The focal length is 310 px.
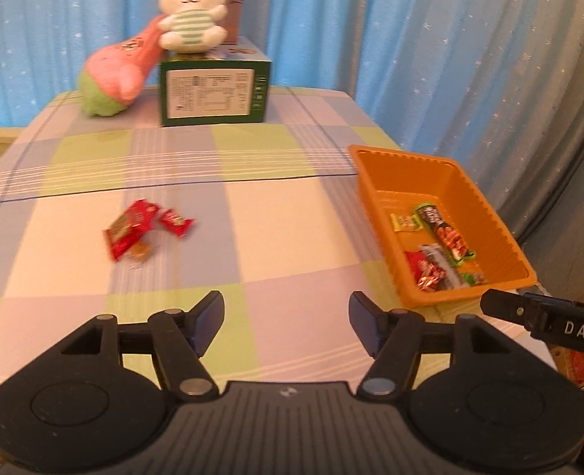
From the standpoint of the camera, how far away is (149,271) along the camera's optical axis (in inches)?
12.52

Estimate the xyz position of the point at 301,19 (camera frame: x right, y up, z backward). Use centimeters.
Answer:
(2.9, 61.2, -72.9)

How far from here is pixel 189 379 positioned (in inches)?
2.48

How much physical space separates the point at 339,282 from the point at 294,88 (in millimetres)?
594

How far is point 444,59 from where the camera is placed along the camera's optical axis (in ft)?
2.373

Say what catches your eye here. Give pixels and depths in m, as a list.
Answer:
- loose snacks [139, 229]: 0.314 m
- curtain [422, 40]: 0.716 m
- plush rabbit [194, 7]: 0.411 m
- tablecloth [254, 224]: 0.395 m
- box [212, 95]: 0.507 m

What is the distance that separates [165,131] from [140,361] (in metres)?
0.414

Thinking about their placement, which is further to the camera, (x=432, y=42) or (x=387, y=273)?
(x=432, y=42)

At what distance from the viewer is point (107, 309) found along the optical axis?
10.82 inches

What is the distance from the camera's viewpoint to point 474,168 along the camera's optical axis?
3.412ft

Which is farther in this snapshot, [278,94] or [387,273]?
[278,94]

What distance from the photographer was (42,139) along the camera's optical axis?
437 mm

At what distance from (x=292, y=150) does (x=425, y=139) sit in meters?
0.667

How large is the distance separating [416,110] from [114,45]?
2.762 ft

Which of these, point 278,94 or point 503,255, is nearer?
point 503,255

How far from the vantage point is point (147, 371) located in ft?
0.779

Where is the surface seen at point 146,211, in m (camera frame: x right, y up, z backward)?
(-0.166, 0.028, -0.330)

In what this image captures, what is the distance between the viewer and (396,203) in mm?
476
